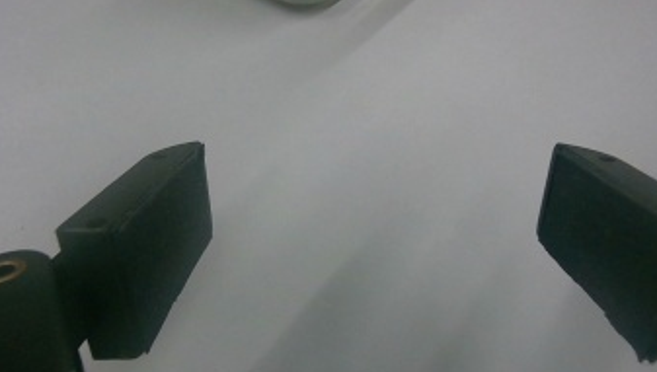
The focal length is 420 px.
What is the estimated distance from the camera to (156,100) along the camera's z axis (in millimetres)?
187

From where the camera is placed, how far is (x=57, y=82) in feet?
0.658

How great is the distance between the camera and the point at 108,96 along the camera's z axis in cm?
19.2

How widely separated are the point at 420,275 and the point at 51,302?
0.322 ft

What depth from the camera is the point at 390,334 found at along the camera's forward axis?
0.401 ft

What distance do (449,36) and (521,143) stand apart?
0.069 metres

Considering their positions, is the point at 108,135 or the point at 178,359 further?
the point at 108,135

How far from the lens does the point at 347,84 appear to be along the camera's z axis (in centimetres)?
18.2

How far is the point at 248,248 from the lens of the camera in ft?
0.466

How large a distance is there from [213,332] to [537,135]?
134 mm

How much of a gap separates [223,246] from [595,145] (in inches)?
5.50

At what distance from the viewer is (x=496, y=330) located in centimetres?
12.0

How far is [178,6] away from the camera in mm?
228

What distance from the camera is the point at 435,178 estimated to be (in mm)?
151

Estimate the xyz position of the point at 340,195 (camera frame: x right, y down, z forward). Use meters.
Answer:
(0.004, 0.003, 0.150)

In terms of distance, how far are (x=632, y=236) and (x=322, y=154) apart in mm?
108

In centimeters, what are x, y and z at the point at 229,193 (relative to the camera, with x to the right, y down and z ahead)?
(-3.6, 0.3, 15.6)

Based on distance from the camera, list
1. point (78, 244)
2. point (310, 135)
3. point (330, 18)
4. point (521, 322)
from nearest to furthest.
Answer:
point (78, 244)
point (521, 322)
point (310, 135)
point (330, 18)

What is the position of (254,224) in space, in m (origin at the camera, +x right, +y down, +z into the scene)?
(-0.025, 0.013, 0.147)

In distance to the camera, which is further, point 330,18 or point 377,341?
point 330,18

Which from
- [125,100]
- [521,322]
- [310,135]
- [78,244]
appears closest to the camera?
[78,244]

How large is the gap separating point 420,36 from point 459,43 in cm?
1.9
